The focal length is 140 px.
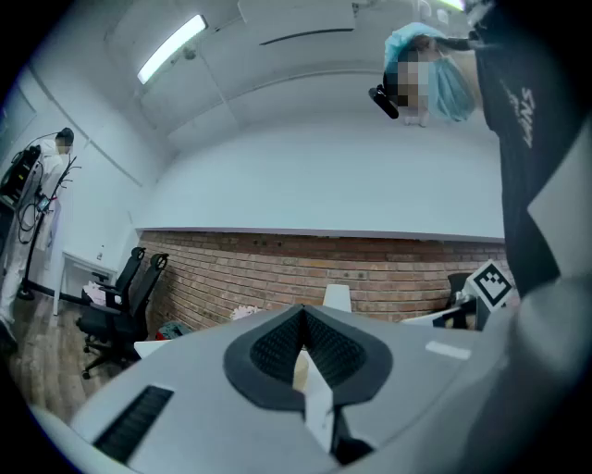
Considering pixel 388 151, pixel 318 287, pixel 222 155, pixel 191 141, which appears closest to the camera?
pixel 318 287

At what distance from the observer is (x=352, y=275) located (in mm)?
788

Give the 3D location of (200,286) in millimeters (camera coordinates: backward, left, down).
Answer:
(-956, 801, 398)

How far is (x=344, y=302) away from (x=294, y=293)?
31.5 centimetres

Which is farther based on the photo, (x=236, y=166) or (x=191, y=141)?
(x=191, y=141)

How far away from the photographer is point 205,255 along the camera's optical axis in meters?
1.065

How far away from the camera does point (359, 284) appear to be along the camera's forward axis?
2.493 ft

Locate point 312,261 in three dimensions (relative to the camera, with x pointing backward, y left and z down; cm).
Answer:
(-87.2, -8.1, 15.3)

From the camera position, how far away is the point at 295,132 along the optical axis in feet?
4.224

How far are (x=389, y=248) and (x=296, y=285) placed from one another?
25.10 inches

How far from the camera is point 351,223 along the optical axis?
769mm

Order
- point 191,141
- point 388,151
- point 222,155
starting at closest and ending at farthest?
point 388,151 → point 222,155 → point 191,141

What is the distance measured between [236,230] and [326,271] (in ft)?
2.291

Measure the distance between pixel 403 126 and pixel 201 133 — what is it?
289.2cm

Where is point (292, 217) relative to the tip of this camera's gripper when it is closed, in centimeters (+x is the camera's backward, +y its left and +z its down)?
(-75.4, 5.0, -18.1)

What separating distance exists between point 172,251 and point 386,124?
8.722ft

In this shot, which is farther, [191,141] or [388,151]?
[191,141]

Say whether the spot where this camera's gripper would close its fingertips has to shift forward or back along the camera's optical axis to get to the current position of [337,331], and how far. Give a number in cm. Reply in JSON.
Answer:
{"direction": "back", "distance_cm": 4.0}

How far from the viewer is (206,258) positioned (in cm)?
104.8

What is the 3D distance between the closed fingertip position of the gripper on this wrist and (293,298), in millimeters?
762

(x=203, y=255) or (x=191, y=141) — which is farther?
(x=191, y=141)

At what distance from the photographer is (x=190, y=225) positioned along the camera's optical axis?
1.055 metres

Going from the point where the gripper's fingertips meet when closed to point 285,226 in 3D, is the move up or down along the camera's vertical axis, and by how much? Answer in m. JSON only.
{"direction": "up", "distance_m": 0.121}

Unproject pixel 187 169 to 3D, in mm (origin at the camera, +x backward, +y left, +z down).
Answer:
(-1568, 1606, -969)

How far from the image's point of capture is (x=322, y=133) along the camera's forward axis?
1191 millimetres

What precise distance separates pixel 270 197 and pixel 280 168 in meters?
0.305

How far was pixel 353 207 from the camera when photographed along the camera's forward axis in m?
0.806
